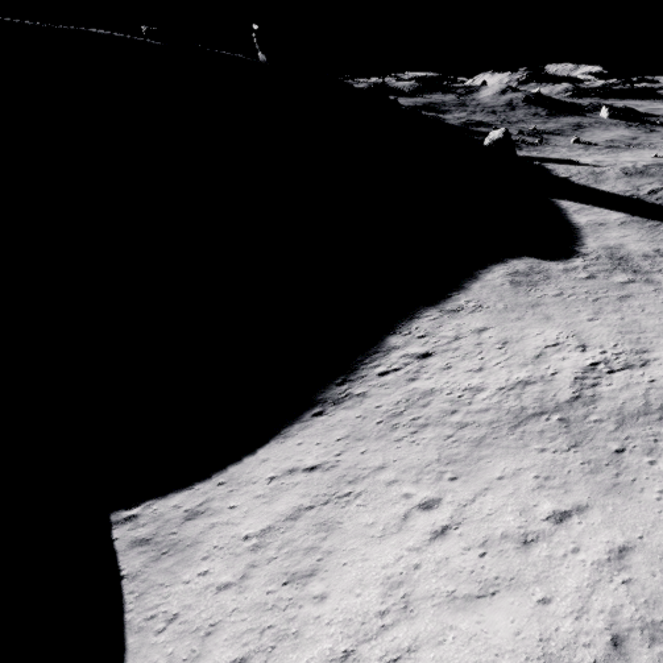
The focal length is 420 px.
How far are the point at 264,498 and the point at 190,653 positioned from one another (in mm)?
4599

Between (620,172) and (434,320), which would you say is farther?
(620,172)

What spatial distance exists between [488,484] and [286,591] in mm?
6589

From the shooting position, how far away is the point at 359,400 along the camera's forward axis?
17123 mm

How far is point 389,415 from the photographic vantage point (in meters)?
16.1

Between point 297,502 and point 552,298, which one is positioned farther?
point 552,298

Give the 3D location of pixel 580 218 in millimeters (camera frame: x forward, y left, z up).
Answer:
(39760, -22852, 10162)

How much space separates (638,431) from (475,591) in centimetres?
838

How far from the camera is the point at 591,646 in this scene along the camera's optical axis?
7985mm

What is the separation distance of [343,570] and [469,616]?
3134mm

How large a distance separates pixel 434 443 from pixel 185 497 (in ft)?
27.6

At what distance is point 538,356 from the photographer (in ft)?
61.0

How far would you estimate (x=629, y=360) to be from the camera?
17484mm

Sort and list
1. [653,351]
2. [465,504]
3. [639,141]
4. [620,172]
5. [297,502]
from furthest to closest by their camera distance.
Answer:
[639,141] > [620,172] > [653,351] > [297,502] > [465,504]

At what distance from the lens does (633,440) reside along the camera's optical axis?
520 inches

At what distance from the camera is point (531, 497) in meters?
11.7

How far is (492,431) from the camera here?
14.5m

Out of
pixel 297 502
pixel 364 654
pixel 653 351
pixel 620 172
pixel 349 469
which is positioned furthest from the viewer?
pixel 620 172

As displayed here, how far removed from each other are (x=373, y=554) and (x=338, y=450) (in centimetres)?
439

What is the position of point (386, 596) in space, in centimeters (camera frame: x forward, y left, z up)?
(949, -132, -631)

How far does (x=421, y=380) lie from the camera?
17.9 metres

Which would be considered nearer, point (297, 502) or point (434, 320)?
point (297, 502)

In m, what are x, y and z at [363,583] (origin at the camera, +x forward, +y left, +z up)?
(9.88, -0.79, -6.23)
